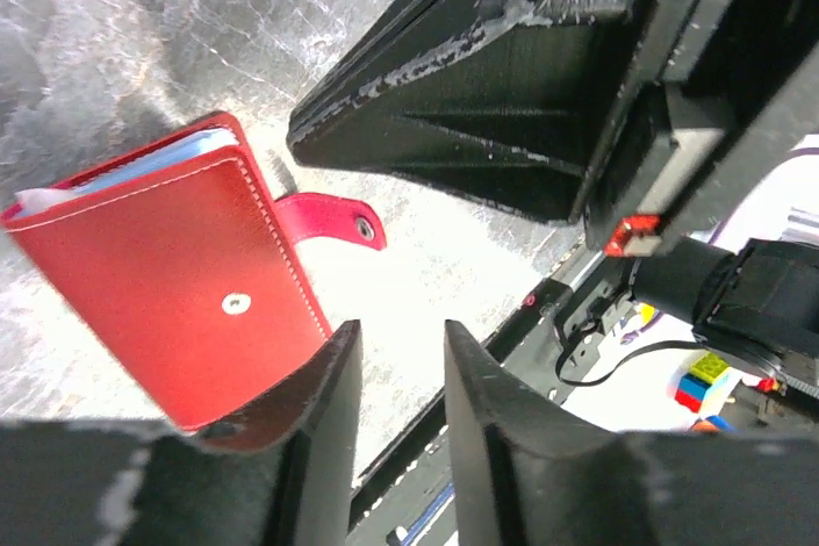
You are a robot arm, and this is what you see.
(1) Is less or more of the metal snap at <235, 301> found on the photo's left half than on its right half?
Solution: more
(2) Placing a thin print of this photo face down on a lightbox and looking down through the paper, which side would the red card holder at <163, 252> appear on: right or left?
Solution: right
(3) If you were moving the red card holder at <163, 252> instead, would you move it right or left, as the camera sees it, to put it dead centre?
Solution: right
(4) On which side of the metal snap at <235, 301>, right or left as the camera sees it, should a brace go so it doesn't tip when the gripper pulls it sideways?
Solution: right
